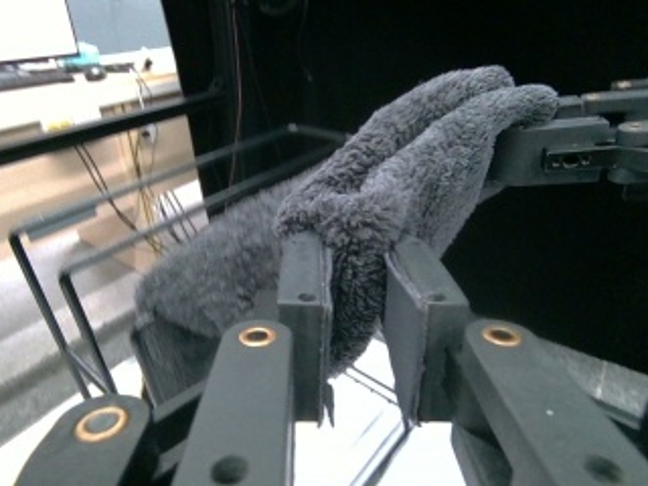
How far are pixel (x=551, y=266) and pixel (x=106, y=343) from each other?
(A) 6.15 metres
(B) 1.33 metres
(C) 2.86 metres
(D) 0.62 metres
B

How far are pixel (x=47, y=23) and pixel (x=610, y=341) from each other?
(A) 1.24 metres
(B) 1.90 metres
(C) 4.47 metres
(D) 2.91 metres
B

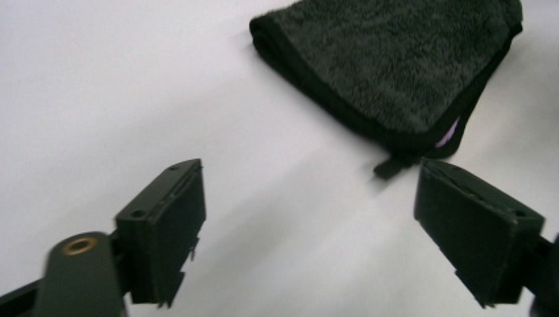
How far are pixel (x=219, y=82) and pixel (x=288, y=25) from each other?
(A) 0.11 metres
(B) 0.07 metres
B

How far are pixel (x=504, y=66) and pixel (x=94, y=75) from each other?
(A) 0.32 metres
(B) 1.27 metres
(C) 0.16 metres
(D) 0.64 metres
A

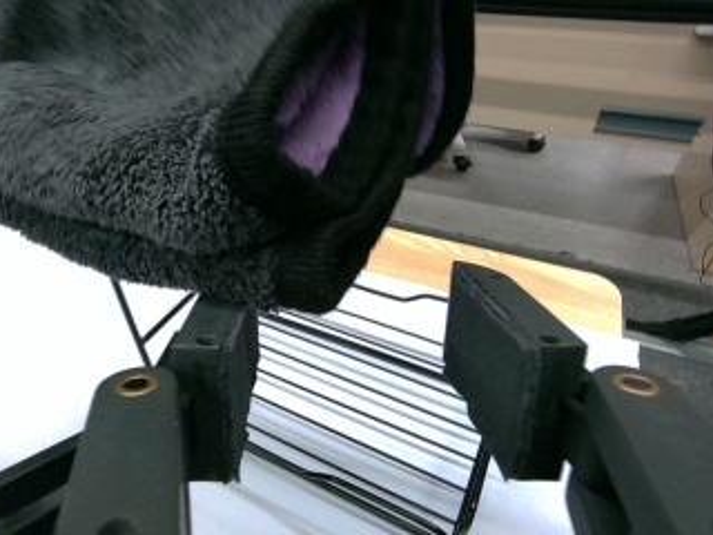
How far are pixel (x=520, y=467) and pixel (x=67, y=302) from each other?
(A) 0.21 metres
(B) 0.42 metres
B

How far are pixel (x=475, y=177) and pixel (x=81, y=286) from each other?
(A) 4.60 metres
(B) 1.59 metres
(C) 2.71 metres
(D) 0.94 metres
B

